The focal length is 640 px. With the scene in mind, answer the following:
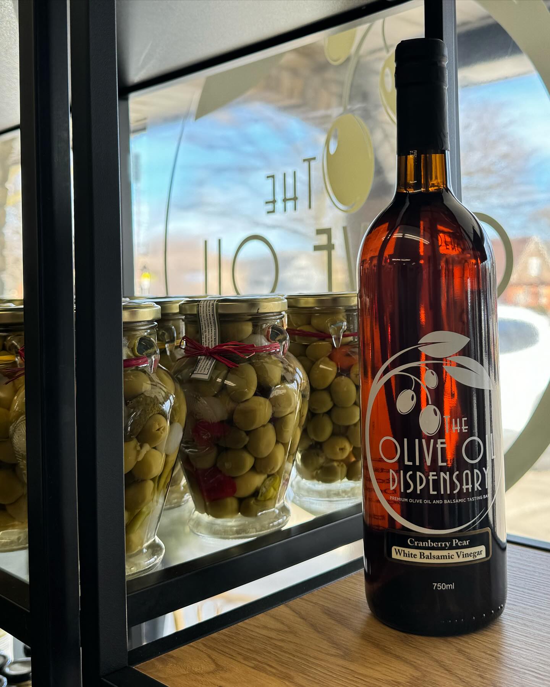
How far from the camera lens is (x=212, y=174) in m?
0.94

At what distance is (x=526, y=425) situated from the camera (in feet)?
2.22

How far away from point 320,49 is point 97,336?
2.07 feet

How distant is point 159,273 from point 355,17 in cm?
48

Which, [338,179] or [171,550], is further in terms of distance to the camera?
[338,179]

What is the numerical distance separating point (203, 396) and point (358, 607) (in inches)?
6.4

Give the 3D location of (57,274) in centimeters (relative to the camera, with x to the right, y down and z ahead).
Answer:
(-11, -3, 33)

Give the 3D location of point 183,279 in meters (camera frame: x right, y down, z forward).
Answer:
(-0.14, -0.10, 0.97)

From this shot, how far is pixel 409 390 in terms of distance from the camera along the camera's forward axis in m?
0.34

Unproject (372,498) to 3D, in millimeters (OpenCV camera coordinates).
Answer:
(54, 86, 357)

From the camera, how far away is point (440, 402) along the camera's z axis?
334mm

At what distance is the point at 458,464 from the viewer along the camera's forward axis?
1.10 ft

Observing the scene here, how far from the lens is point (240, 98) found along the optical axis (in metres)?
0.90

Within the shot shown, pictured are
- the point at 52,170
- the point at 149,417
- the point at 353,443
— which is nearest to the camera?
the point at 52,170

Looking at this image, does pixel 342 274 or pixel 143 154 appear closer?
pixel 342 274

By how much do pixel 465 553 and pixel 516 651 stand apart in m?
0.05

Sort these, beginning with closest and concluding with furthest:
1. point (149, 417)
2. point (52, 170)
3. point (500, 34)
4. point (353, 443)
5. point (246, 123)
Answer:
point (52, 170), point (149, 417), point (353, 443), point (500, 34), point (246, 123)

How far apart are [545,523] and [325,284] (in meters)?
0.37

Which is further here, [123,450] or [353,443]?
[353,443]

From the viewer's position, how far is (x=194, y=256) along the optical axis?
0.96m

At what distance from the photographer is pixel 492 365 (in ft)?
1.14

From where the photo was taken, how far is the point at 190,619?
1.22 feet

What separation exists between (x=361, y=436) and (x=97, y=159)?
0.20 meters
